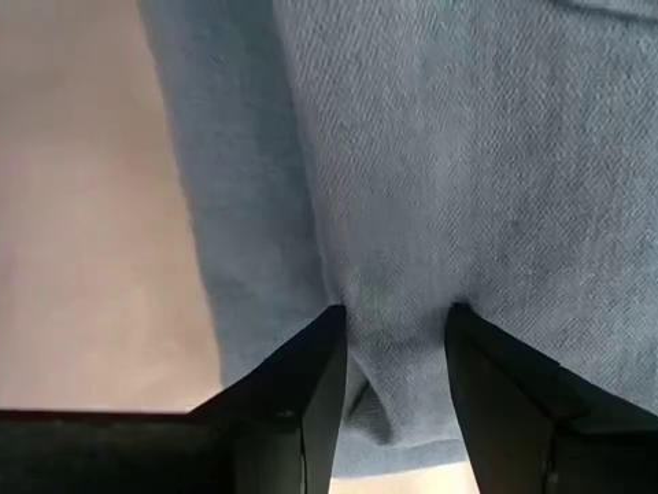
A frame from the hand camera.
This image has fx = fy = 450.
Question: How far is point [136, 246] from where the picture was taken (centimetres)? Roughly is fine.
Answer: 15 centimetres

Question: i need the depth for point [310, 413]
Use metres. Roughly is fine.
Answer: 0.06 metres

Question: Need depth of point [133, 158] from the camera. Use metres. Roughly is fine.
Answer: 0.14 metres

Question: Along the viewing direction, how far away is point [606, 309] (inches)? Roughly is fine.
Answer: 4 inches

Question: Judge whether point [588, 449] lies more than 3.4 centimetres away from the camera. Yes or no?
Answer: Yes

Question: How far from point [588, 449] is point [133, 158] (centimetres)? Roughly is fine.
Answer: 14 centimetres

